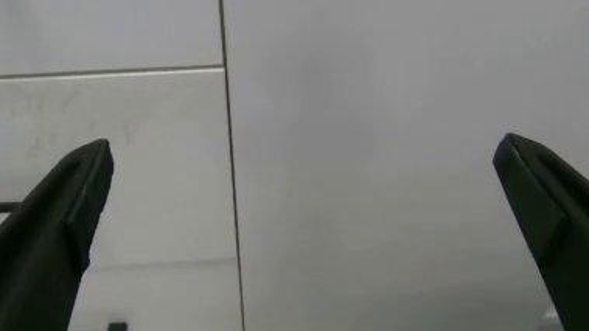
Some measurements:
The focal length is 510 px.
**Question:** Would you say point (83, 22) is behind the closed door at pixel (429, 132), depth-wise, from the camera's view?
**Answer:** No.

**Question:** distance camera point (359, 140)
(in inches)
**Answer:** About 17.3 inches.

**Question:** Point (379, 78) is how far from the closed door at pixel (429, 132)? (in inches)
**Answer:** About 3.0 inches.

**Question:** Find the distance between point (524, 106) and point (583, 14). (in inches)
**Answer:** About 3.2 inches.

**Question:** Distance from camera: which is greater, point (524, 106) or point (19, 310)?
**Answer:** Point (524, 106).

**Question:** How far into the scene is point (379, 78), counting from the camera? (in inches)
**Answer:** About 15.9 inches.

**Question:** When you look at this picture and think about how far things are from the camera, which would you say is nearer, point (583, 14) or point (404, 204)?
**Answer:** Point (583, 14).

